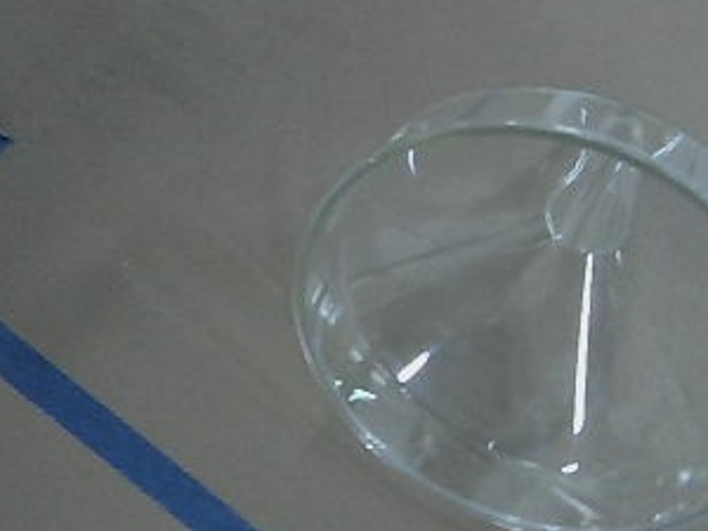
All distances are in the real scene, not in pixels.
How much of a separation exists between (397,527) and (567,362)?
64mm

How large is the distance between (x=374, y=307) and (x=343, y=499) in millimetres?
49

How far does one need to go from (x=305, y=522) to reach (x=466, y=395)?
0.173 ft

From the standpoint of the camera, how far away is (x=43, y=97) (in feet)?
0.916

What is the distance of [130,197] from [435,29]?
0.312 feet

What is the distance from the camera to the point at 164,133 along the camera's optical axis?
283 millimetres

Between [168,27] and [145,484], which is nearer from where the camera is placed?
[145,484]

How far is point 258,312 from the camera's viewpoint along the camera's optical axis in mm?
280

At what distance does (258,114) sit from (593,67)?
0.098m

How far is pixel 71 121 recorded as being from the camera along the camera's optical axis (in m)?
0.279

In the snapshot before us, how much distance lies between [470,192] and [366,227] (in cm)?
3.1

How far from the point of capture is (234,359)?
10.88 inches

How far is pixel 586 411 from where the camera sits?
29.2 cm

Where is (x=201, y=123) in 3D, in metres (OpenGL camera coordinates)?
(-0.039, 0.036, -0.286)

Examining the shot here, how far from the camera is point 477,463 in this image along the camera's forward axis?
28.4cm

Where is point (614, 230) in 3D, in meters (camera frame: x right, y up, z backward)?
(0.073, 0.010, -0.304)

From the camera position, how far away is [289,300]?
28.2 centimetres

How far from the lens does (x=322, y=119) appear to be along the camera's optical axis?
11.51 inches

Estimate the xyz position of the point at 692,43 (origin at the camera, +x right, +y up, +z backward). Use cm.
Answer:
(10.1, 6.6, -32.0)

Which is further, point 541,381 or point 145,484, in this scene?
point 541,381
